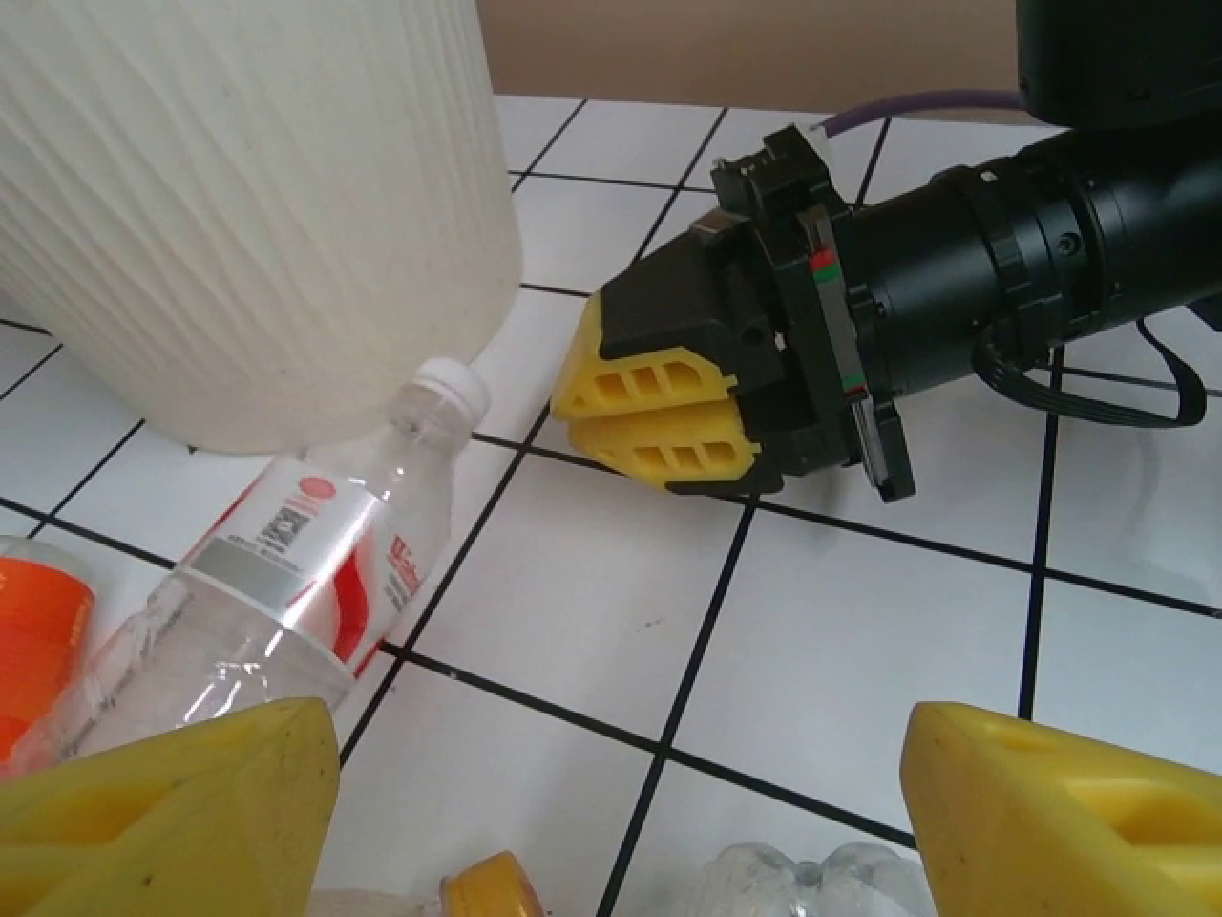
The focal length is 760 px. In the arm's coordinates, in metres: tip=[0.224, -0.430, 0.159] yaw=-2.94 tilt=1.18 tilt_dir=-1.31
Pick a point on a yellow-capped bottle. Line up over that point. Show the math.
Yellow-capped bottle: at (485, 887)
Spot straight below the gripper: below the image
Error right in the image ≈ -0.047 m
Error up in the image ≈ 0.005 m
Image right, in the arm's axes = (cos(yaw), sin(yaw)) = (cos(-2.94), sin(-2.94)) = (-0.980, -0.200)
Image up, in the arm's axes = (-sin(yaw), cos(yaw)) = (0.200, -0.980)
Move = error right × image right + error up × image up = -0.047 × (-0.980, -0.200) + 0.005 × (0.200, -0.980) = (0.047, 0.005) m
Goal = tip + move = (0.224, -0.430) + (0.047, 0.005) = (0.271, -0.425) m
Length of the move = √(0.047² + 0.005²) = 0.047 m
Lined up already (within 0.02 m)? 0.047 ≥ 0.02, so no
